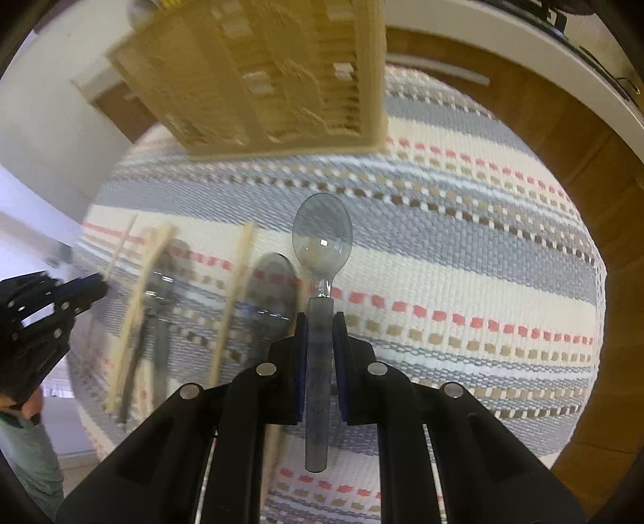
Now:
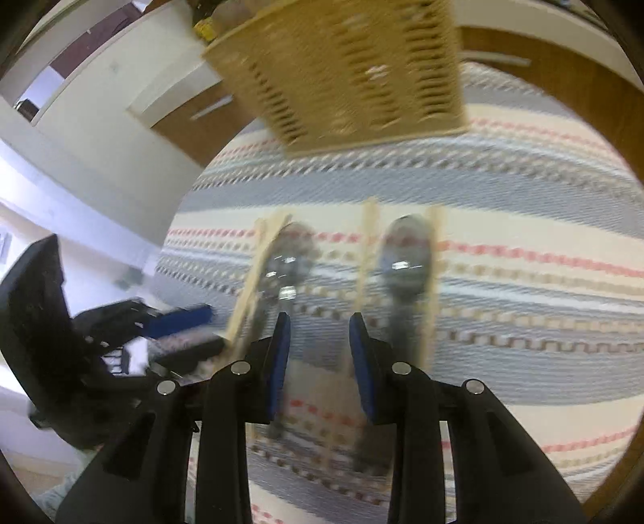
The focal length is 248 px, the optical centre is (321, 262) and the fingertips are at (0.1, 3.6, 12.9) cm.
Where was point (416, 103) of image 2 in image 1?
[321, 116]
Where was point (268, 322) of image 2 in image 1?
[150, 336]
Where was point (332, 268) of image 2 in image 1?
[203, 294]
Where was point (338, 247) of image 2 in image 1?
[211, 272]
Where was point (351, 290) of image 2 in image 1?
[217, 320]
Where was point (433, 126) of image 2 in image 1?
[340, 142]
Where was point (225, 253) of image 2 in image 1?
[119, 257]
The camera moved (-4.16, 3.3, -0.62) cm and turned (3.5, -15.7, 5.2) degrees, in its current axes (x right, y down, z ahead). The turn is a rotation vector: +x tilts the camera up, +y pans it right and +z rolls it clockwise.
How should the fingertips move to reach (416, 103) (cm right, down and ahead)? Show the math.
Match in image 1: (321, 116)
Lens distortion: too large to triangulate
Estimated depth ≈ 15.1 cm
Right of the camera ≈ 7.3 cm
Down from the camera ≈ -12.1 cm
Offset = (right, down, depth) - fingertips = (7.3, -12.1, 15.1) - (0.1, 3.6, 12.9) = (7.2, -15.7, 2.2) cm
Between the fingers? no
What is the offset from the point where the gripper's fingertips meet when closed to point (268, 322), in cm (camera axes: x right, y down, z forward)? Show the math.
Match in image 1: (150, 336)
Lens distortion: too large to triangulate
Estimated depth ≈ 18.8 cm
Right of the camera ≈ -4.2 cm
Down from the camera ≈ 4.7 cm
Offset = (right, down, depth) - fingertips = (-4.2, 4.7, 18.8) - (0.1, 3.6, 12.9) = (-4.3, 1.1, 5.9) cm
Between the fingers? no
